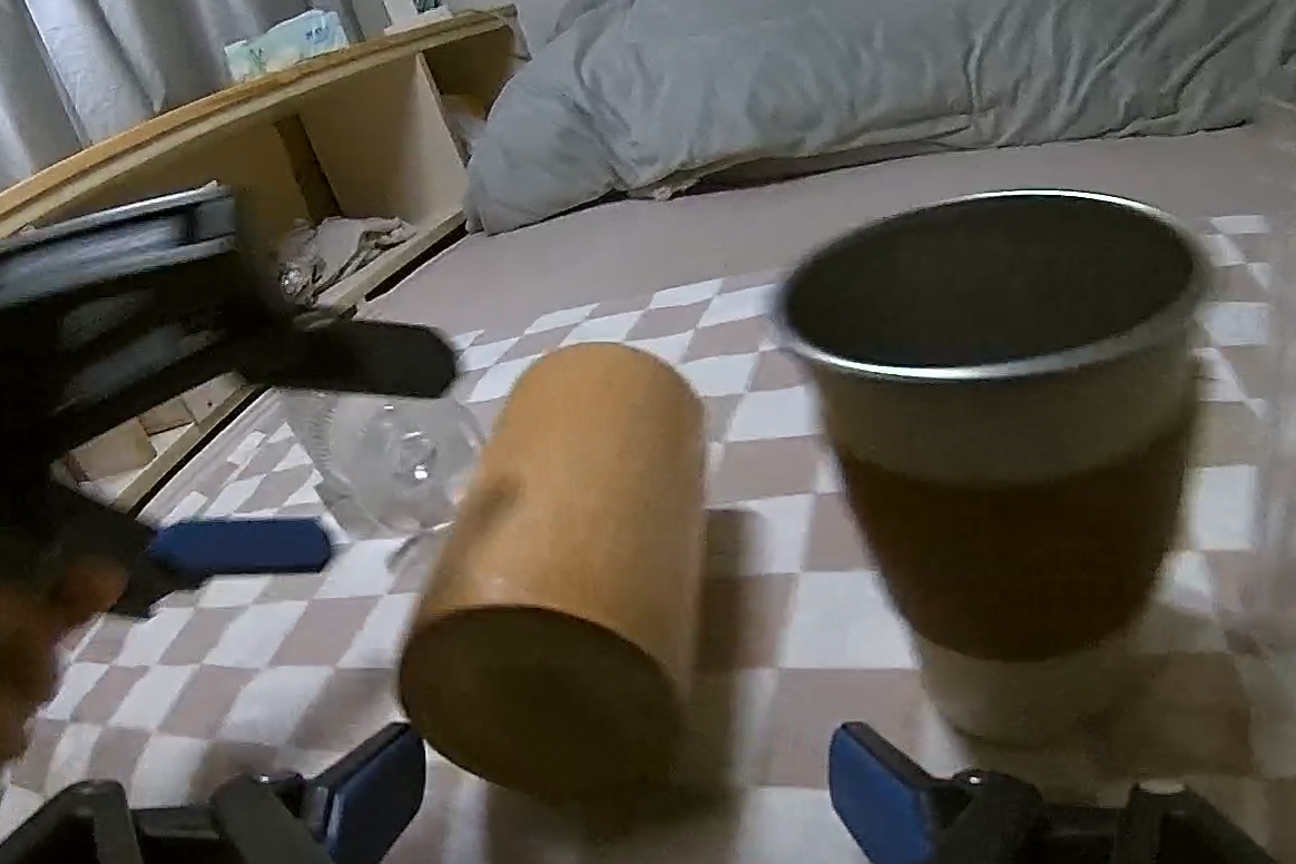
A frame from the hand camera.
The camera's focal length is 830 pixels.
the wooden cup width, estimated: 62 mm
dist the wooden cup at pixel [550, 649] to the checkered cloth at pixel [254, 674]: 188 mm
